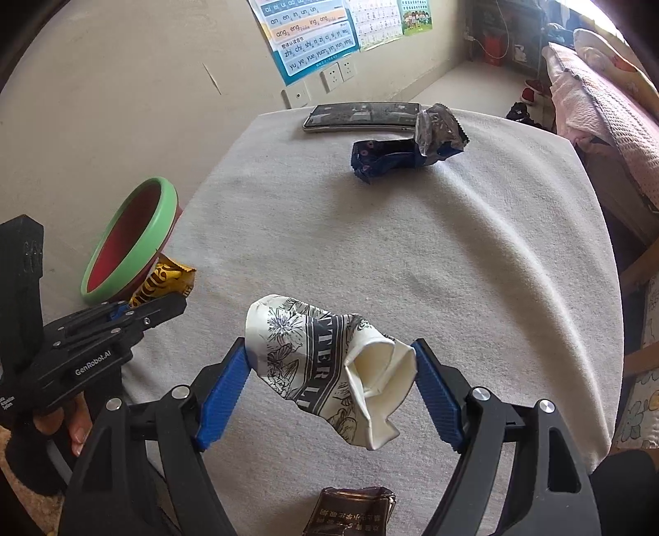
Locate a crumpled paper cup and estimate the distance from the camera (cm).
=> 329,367, 10.4 centimetres
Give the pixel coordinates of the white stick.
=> This photo doesn't show any white stick.
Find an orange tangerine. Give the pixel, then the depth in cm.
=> There isn't an orange tangerine in this view.
